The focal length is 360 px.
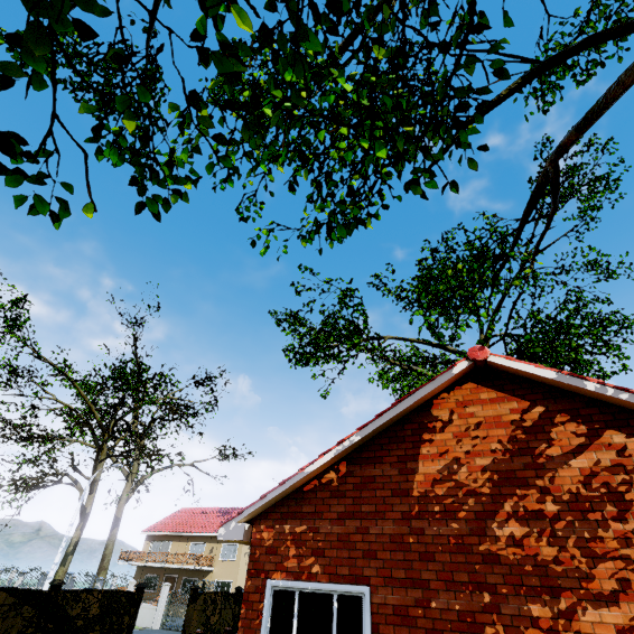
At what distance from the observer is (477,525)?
19.5ft

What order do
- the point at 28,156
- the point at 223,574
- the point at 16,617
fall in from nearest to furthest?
the point at 28,156, the point at 16,617, the point at 223,574

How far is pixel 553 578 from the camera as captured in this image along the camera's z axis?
5198 mm

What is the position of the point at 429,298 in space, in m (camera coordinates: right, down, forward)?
(9.31, -1.47, 29.43)

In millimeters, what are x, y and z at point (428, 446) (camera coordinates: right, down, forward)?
(2198, 2553, 6973)

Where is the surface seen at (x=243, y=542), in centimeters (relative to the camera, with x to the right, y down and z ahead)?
(-154, 479, 754)

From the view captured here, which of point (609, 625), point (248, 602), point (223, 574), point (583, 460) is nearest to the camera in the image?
point (609, 625)

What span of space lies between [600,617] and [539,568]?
81cm

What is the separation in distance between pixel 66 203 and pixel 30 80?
0.68 metres

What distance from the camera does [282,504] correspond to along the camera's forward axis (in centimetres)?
747

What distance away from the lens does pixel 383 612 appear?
18.9 ft

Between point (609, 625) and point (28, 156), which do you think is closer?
point (28, 156)

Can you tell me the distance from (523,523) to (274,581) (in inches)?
179

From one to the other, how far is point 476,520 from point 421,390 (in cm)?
243

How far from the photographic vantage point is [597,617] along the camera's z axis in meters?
4.81

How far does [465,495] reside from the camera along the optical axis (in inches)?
246

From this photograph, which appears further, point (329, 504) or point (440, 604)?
point (329, 504)

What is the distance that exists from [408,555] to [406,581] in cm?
38

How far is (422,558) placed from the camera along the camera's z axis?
598 cm

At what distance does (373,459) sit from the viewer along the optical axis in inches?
286

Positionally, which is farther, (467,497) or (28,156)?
(467,497)

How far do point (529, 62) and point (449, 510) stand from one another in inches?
311

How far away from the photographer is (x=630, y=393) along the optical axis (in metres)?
5.89
